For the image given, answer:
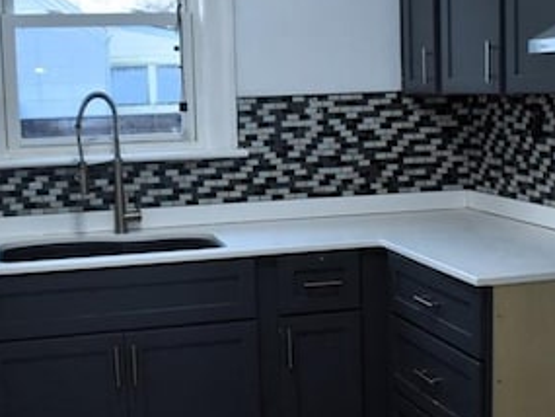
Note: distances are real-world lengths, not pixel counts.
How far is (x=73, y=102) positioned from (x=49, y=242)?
1.77 feet

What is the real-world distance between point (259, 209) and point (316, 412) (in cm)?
87

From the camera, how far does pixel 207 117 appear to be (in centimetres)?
397

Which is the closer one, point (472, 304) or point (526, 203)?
point (472, 304)

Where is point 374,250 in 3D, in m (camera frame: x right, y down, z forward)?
(0.33, 0.14, 3.50)

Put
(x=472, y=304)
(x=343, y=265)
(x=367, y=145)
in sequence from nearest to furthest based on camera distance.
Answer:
(x=472, y=304) < (x=343, y=265) < (x=367, y=145)

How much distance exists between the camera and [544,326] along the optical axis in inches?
113

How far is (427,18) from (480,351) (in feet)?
4.69

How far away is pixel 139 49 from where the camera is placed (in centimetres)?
392

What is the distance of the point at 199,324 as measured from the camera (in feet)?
11.1

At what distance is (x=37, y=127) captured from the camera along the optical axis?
3862mm

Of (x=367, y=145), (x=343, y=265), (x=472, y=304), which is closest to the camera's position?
(x=472, y=304)

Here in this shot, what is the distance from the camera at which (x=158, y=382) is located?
3371 mm

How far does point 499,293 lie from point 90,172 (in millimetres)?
1697

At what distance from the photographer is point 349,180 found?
4.08 m

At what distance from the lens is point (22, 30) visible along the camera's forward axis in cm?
381

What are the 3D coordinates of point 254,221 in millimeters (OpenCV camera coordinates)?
(-89, 49, 3986)

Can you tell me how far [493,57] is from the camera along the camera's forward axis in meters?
3.28

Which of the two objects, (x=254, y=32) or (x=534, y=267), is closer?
(x=534, y=267)

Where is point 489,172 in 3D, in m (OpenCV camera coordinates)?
(0.83, -0.14, 4.05)

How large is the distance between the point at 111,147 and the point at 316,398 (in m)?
1.21

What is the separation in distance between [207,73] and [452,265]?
1.41 metres
